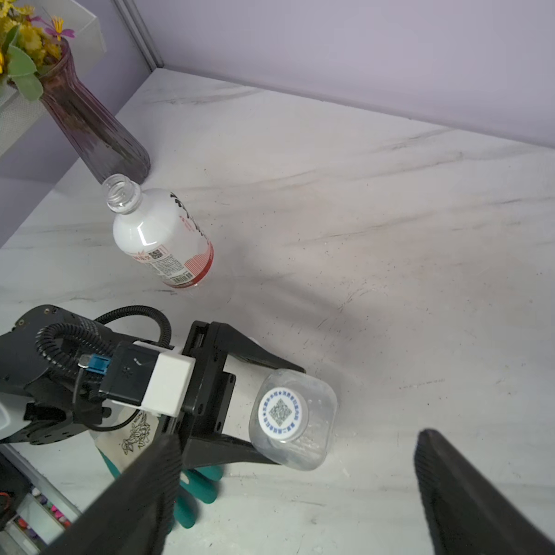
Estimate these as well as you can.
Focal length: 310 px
Question: To grasp the white bottle cap at (282, 413), what opening width is needed? In m, please. Just the number.
Answer: 0.032

Question: What depth does the camera see the vase at (110, 149) at? In m, please. Just the number.
Answer: 0.535

Question: Give the depth of the white bottle cap at (282, 413) relative to the camera. In m, please. Just the number.
Answer: 0.200

